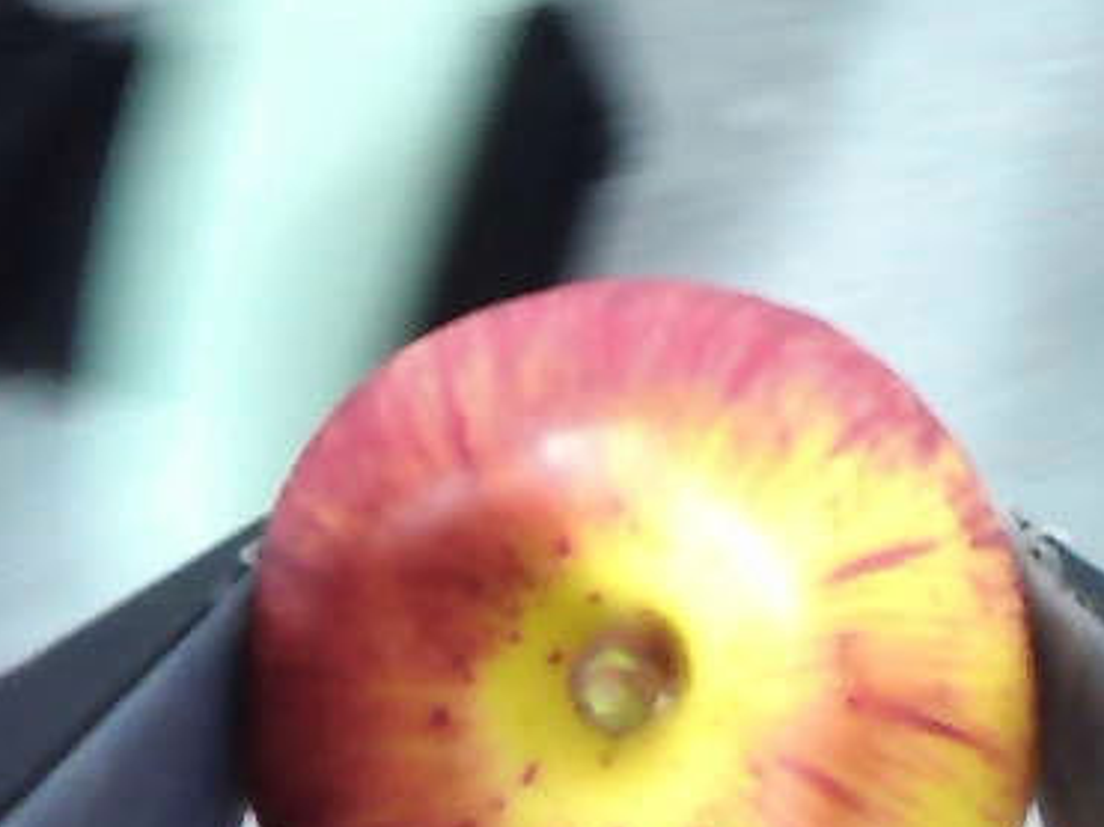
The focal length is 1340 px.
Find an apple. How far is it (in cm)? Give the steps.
Location: (638, 602)
Opposite edges: (251, 645), (1028, 645)
Apparent size = 1028 - 251 = 777 px
True size: about 6.3 cm
Depth = focal length * true size / apparent size = 1340 * 6.3 / 777 = 10.9 cm
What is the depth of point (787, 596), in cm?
10.1
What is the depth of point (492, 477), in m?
0.103
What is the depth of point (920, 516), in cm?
10.6
